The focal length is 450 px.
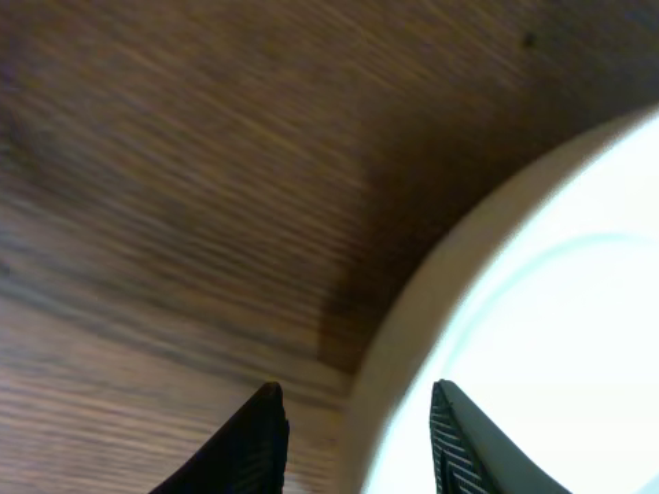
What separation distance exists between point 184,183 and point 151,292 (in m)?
0.03

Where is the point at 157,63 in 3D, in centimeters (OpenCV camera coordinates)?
(-3.6, -3.8, 9.6)

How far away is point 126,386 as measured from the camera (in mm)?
108

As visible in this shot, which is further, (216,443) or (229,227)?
(229,227)

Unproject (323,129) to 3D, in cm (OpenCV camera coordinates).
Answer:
(-0.1, -2.8, 10.6)

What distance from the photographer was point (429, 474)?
0.13 meters

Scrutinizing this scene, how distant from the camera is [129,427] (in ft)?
0.36

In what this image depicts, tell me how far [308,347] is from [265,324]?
1.3 cm

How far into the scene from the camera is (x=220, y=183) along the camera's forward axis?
0.10 m

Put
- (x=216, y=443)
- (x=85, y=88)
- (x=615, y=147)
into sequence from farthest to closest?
(x=615, y=147) → (x=85, y=88) → (x=216, y=443)

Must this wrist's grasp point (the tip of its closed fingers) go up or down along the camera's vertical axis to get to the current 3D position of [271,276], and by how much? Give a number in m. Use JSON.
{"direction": "up", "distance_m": 0.027}

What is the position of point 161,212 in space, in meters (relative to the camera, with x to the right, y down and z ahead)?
(-0.037, -0.008, 0.102)

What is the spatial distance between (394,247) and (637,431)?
12.1cm

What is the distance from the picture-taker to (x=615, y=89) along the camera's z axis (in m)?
0.12

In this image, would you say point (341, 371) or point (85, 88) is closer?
point (85, 88)

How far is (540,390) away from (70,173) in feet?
0.46

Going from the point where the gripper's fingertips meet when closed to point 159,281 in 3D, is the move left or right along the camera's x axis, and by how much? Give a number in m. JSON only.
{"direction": "left", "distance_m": 0.045}

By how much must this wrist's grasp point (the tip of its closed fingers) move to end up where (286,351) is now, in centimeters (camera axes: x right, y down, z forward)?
(-1.7, -0.7, 2.1)

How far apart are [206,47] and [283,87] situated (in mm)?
18

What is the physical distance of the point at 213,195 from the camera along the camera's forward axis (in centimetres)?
10.4

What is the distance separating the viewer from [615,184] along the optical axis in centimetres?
12.0

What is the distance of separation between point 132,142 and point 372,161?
0.177 feet

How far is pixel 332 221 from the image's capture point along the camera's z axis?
0.366 ft

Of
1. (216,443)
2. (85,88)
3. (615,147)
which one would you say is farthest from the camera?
(615,147)

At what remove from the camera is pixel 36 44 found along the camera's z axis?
0.09m

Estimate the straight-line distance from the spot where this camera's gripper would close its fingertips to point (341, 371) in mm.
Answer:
26
